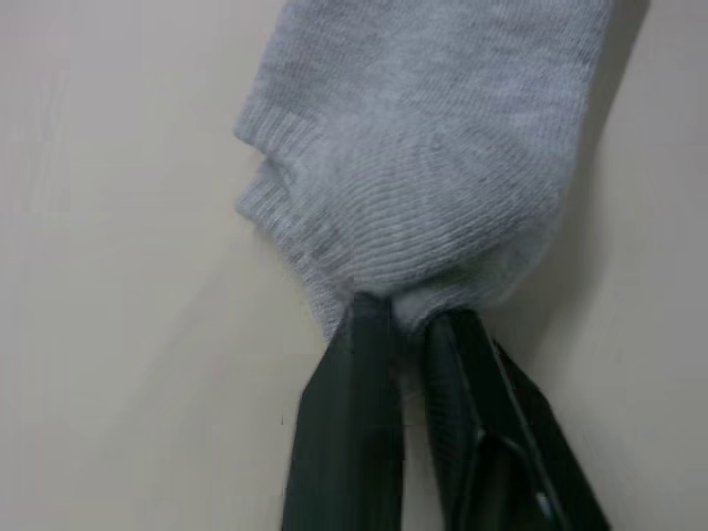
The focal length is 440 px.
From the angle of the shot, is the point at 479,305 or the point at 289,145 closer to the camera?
the point at 479,305

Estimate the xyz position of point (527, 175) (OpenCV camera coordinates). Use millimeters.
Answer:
(32, -16, 79)

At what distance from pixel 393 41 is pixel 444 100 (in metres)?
0.025

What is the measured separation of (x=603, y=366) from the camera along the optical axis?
0.274ft

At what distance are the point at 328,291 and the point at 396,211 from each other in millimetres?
25

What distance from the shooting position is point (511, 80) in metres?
0.090

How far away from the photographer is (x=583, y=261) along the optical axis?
0.086 m

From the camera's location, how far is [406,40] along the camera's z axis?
104mm

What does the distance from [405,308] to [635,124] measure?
6.1 cm

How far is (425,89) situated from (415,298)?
0.160 feet

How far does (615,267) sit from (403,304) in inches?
1.71

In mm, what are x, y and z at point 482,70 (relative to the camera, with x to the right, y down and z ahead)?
(28, -42, 93)

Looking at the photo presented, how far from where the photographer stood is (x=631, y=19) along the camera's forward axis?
0.092m

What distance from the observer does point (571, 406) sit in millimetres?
84

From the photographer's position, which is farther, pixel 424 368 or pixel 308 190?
pixel 308 190

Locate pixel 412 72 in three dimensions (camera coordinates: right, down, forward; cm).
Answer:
(1.3, -4.4, 10.0)

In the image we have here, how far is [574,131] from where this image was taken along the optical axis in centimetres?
8.7

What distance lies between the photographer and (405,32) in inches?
4.14

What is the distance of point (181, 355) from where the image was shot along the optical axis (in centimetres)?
14.2

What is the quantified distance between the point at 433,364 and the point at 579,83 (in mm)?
66
